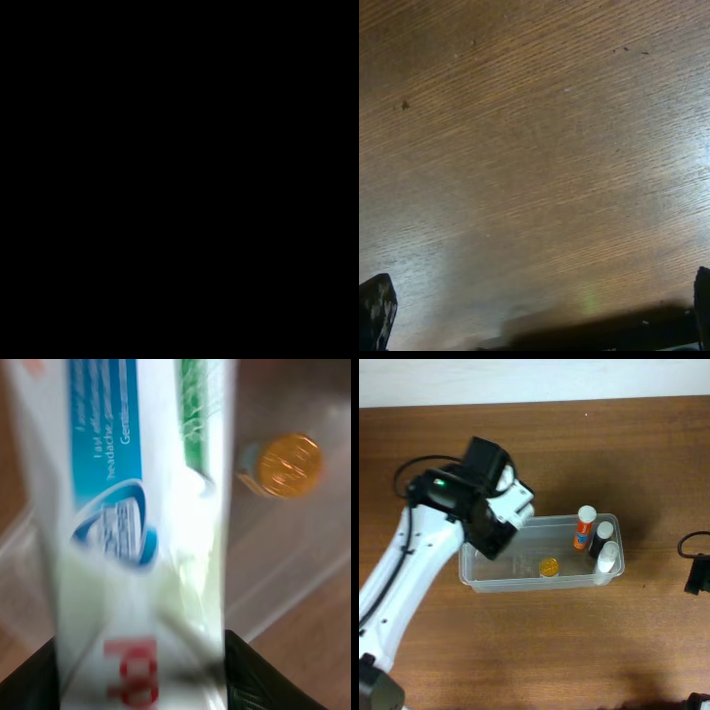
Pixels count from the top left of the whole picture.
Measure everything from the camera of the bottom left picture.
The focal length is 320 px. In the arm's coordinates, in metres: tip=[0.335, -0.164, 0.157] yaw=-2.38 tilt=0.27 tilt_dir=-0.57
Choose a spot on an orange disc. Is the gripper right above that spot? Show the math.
Orange disc: pixel (288, 464)
Going straight down, the gripper lands at: (160, 537)
Gap right in the image ≈ 0.079 m
Gap up in the image ≈ 0.057 m
Image right, in the arm's axes = (cos(yaw), sin(yaw)) = (cos(-2.38), sin(-2.38)) = (-0.724, -0.690)
Image up, in the arm's axes = (-sin(yaw), cos(yaw)) = (0.690, -0.724)
Move = gap right × image right + gap up × image up = 0.079 × (-0.724, -0.690) + 0.057 × (0.690, -0.724) = (-0.018, -0.096) m
Target = tip + move = (0.335, -0.164) + (-0.018, -0.096) = (0.317, -0.260) m
Distance to move = √((-0.018)² + (-0.096)²) = 0.098 m
Lined up (within 0.02 m)? 0.098 ≥ 0.02, so no
